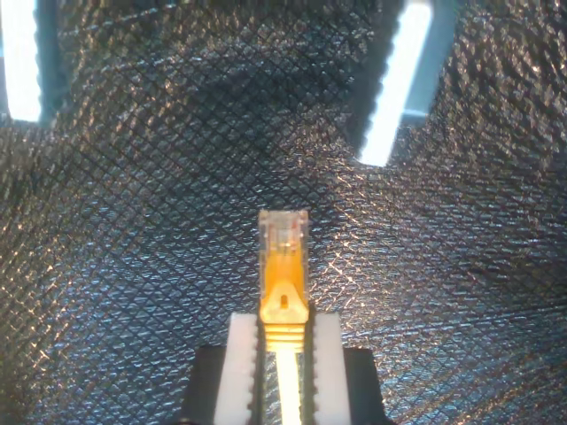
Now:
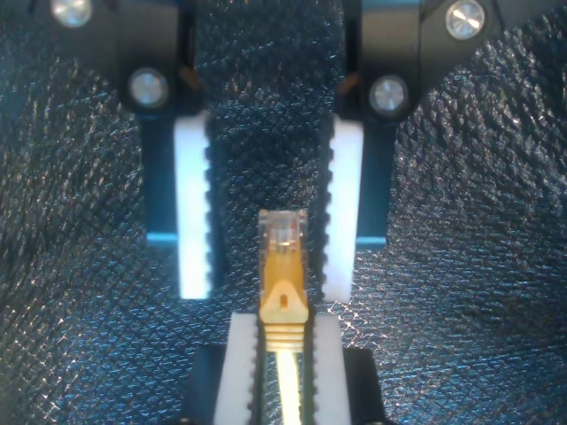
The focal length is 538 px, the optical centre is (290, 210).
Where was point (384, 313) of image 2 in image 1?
[388, 269]
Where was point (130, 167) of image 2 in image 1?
[123, 107]
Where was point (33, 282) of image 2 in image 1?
[20, 226]
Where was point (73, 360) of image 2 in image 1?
[63, 309]
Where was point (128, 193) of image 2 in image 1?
[121, 135]
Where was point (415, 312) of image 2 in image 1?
[420, 268]
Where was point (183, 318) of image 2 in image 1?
[178, 268]
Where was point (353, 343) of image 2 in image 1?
[353, 300]
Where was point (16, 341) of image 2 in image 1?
[3, 288]
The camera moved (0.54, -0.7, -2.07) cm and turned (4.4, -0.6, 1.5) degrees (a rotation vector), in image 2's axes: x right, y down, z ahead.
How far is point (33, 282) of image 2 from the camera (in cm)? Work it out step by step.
Match in image 1: (20, 226)
Lens distortion: small
With the camera's turn undone = (20, 226) rotated by (-4.4, 0.6, -1.5) degrees = (27, 274)
Shift in y = 274 - 282 = -8 px, too small to triangulate
Depth: about 41.4 cm
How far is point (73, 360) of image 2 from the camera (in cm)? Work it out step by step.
Match in image 1: (63, 309)
Lens distortion: small
With the camera's turn undone = (63, 309) rotated by (-4.4, 0.6, -1.5) degrees = (69, 358)
Shift in x = 69 - 73 = -4 px, too small to triangulate
Depth: about 40.9 cm
